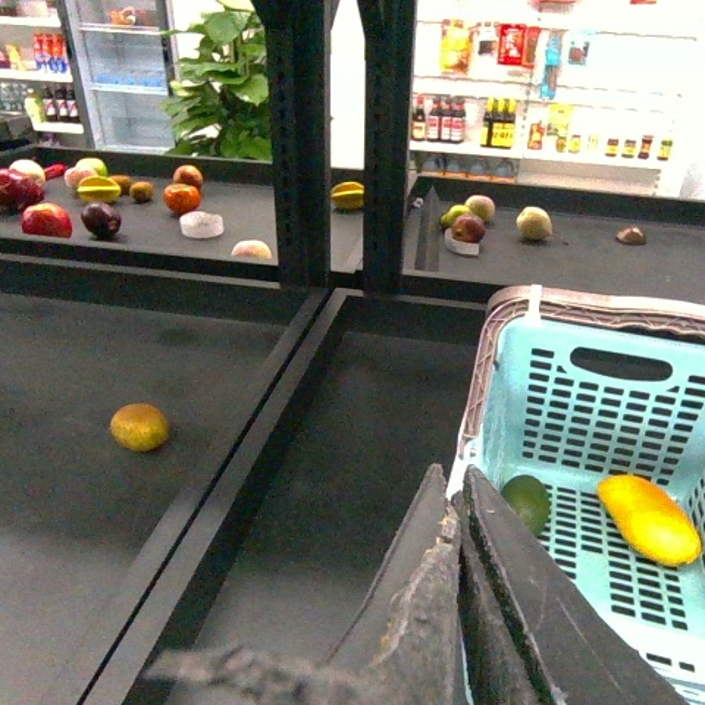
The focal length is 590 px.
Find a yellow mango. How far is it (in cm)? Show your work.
Location: (654, 525)
Edge pixels: (607, 478), (690, 561)
Size in the image = sqrt((690 - 607)**2 + (561 - 478)**2) = 117 px
Physical size ~ 11.6 cm
Distance = focal length * physical size / size in the image = 590 * 11.6 / 117 = 58.5 cm
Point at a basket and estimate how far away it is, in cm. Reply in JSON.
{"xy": [575, 403], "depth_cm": 66.3}
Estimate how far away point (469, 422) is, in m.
0.456
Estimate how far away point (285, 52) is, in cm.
82.8
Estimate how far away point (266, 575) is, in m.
0.572
